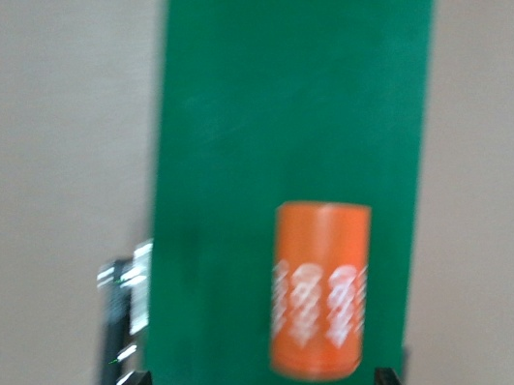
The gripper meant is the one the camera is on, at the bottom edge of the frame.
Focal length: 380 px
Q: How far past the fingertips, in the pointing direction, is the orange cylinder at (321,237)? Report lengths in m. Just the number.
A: 0.028
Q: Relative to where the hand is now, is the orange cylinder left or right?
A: right
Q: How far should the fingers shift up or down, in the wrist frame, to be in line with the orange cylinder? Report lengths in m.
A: up 0.060
